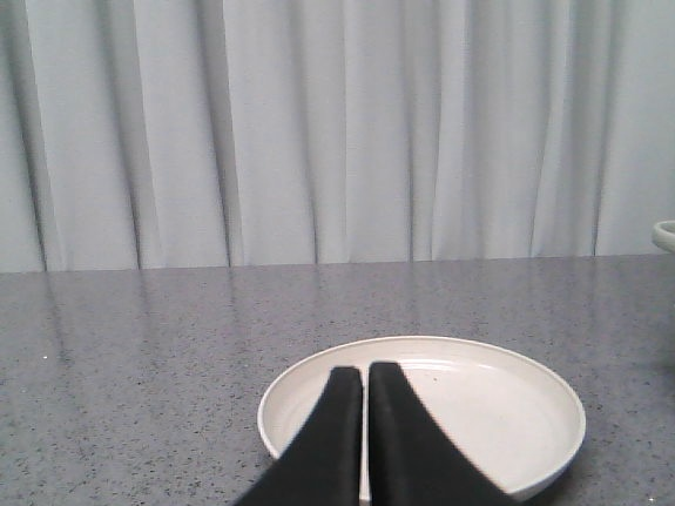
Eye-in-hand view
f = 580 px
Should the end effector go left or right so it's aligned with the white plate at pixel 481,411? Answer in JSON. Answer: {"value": "right"}
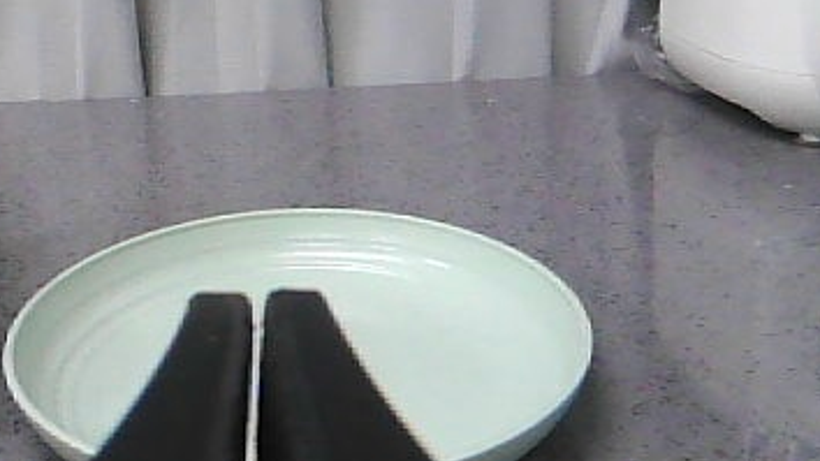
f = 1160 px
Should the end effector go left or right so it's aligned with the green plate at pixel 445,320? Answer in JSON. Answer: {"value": "right"}
